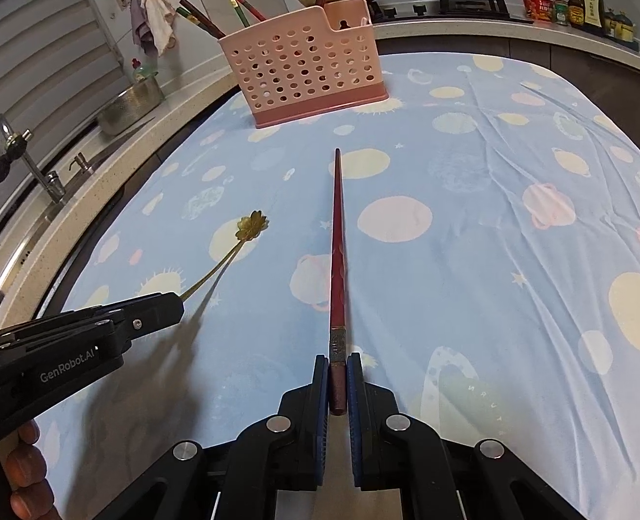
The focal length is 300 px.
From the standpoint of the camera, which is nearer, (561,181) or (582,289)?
(582,289)

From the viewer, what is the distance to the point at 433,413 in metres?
0.109

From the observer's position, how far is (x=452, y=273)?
0.498 ft

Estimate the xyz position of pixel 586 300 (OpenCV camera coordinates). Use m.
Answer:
(0.141, 0.017, 0.113)

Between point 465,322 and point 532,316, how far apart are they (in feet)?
0.120

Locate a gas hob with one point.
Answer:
(474, 6)

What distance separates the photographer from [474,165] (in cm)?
20.7

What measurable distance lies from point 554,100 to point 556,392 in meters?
0.376

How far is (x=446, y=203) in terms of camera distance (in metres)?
0.187

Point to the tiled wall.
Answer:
(201, 1)

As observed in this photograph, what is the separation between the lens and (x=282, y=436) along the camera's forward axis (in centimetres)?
6.8

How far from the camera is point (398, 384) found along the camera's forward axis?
0.123 m

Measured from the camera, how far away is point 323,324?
157mm

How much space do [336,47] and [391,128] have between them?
0.438 feet

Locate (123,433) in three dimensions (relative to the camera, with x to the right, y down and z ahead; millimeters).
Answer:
(-134, 110, 145)

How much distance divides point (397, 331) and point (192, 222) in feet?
0.716

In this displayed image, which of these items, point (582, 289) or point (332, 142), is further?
point (332, 142)

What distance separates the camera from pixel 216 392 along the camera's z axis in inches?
5.82

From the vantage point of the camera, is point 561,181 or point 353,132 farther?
point 353,132
